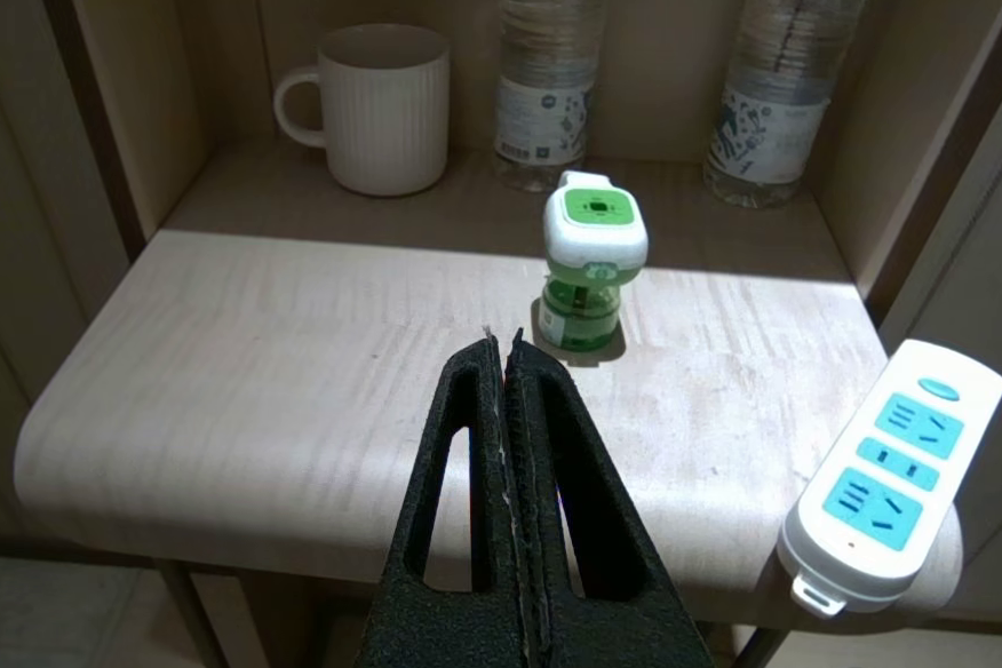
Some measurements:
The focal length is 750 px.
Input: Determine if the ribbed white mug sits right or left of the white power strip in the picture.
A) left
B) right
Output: A) left
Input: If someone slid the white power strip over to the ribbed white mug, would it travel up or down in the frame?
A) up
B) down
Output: A) up
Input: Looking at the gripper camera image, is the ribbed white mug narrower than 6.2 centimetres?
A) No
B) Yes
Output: A) No
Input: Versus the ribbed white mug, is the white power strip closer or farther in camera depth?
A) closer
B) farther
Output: A) closer
